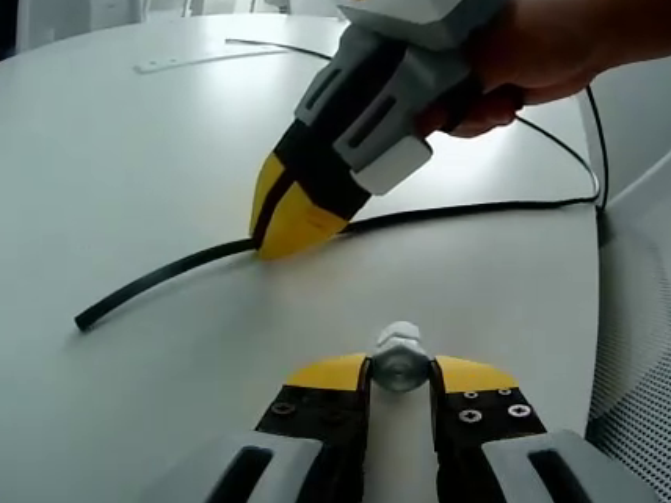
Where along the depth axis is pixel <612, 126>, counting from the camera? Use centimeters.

154.7

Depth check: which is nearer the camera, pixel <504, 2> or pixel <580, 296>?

pixel <504, 2>

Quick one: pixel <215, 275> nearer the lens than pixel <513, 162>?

yes

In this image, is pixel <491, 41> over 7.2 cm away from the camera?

yes

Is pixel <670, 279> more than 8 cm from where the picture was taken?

yes

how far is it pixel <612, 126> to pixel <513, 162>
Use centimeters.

216.5

